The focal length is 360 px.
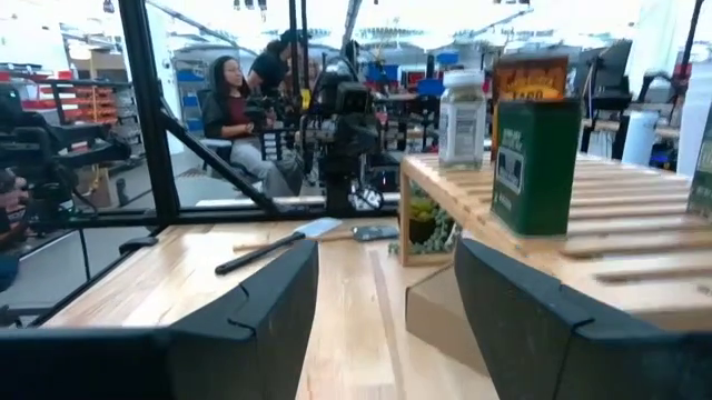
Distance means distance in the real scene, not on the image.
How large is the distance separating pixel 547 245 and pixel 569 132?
65 millimetres

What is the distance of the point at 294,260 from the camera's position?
0.089 m

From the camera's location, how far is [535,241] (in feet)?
0.698

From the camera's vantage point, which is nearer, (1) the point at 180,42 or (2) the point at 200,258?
(2) the point at 200,258

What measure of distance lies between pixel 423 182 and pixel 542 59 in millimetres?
194

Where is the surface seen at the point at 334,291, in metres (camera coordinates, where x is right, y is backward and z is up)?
(-0.027, -0.487, -0.124)

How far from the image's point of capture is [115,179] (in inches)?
134.84

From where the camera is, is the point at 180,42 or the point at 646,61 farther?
the point at 180,42

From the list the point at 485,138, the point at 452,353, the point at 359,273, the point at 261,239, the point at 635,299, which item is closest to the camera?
the point at 635,299

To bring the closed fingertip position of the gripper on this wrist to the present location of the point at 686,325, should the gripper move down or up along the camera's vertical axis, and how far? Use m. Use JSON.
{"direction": "down", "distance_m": 0.034}

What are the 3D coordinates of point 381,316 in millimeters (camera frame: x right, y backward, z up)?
(31, -428, -139)

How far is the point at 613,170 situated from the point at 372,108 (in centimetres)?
35.8

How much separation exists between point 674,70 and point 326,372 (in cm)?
426.9

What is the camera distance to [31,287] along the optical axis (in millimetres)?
2056

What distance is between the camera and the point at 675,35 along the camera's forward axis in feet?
10.246

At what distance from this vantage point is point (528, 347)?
2.77 inches

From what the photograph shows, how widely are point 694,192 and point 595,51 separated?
4303 millimetres

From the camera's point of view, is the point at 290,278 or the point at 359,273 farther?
the point at 359,273

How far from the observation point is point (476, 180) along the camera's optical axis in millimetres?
360

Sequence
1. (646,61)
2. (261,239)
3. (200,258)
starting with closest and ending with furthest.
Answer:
(200,258)
(261,239)
(646,61)

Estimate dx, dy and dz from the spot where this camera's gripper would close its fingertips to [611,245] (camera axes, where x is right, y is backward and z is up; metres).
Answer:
(0.138, -0.099, -0.008)

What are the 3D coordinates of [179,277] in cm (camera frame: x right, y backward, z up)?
(-25.8, -53.2, -11.6)

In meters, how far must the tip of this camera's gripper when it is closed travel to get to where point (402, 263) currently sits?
0.457

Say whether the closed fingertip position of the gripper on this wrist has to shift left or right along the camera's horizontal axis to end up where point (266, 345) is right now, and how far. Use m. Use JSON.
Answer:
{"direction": "left", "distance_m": 0.026}

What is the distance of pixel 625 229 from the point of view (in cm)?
23.3

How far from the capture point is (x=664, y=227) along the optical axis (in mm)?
234

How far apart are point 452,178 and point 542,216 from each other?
16.3 cm
